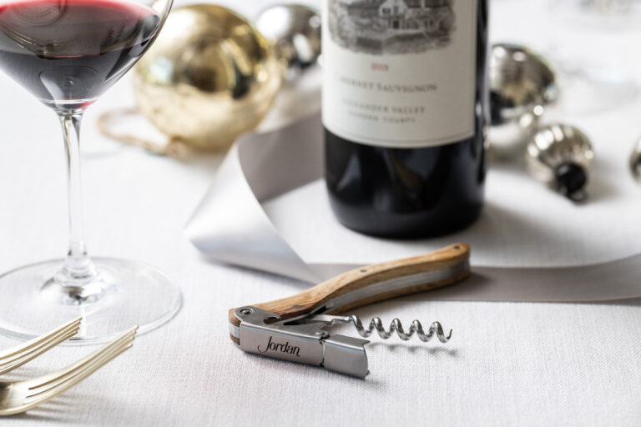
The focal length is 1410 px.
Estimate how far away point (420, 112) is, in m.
0.661
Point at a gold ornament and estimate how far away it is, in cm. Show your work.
Location: (207, 77)
Endpoints: (157, 126), (255, 29)
Span in the image = √((255 - 157)² + (126 - 29)²) = 138 px
True span ≈ 7.7 cm
Depth = focal length · true span / span in the image = 1410 · 7.7 / 138 = 78.7 cm
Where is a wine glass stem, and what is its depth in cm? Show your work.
Location: (77, 245)
Endpoints: (70, 112), (78, 285)
Span in the image = √((78 - 70)² + (285 - 112)²) = 173 px
True span ≈ 7.6 cm
Depth = focal length · true span / span in the image = 1410 · 7.6 / 173 = 61.9 cm
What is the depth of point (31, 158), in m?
0.787
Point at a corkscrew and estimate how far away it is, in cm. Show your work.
Location: (342, 295)
Endpoints: (240, 347), (469, 270)
Span in the image = √((469 - 240)² + (347 - 270)²) = 242 px
True span ≈ 10.2 cm
Depth = focal length · true span / span in the image = 1410 · 10.2 / 242 = 59.4 cm
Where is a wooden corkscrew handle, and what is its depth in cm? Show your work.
Location: (374, 284)
Endpoints: (230, 321), (467, 259)
Span in the image = √((467 - 230)² + (321 - 259)²) = 245 px
True span ≈ 10.8 cm
Depth = focal length · true span / span in the image = 1410 · 10.8 / 245 = 62.2 cm
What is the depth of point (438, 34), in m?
0.645
